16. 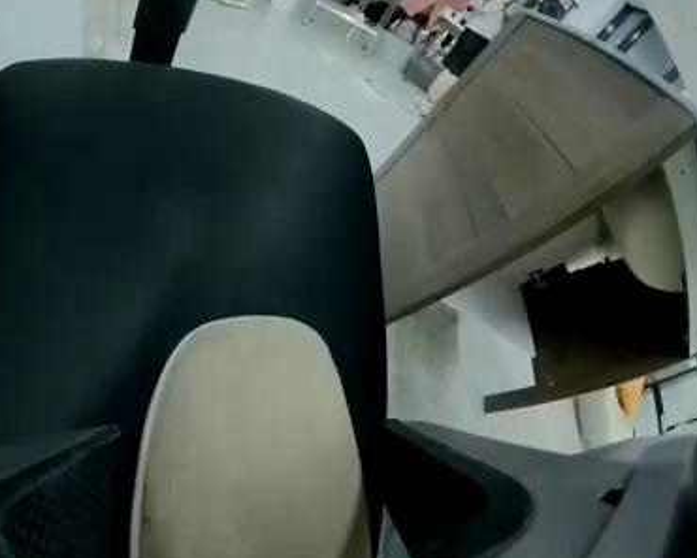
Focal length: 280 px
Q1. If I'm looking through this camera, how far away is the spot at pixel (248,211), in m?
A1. 0.192 meters.

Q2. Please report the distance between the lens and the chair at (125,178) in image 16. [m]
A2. 0.154 meters.

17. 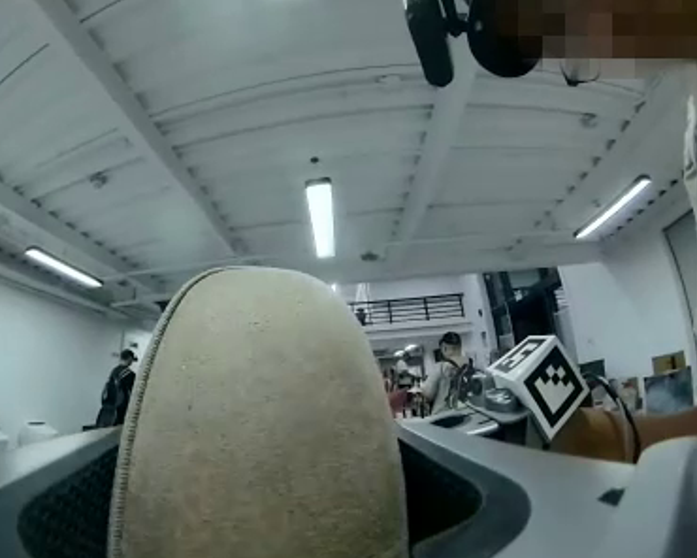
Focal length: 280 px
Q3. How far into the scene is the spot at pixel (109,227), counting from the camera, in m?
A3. 2.401 meters.

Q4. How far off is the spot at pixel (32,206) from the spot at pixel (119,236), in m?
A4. 1.055 meters.

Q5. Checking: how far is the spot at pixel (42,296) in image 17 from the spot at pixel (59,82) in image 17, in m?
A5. 3.753 meters.

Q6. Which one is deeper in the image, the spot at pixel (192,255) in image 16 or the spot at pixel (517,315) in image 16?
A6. The spot at pixel (517,315) in image 16.

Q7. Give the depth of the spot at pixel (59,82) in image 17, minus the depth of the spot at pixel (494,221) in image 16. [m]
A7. 0.531 meters.

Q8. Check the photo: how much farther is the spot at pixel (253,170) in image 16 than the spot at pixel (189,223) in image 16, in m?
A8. 0.039 meters.

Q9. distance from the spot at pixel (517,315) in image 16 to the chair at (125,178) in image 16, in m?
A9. 1.252 meters.

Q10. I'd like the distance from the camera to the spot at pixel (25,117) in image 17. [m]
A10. 0.984 meters.

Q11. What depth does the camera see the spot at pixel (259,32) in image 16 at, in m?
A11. 1.688 meters.

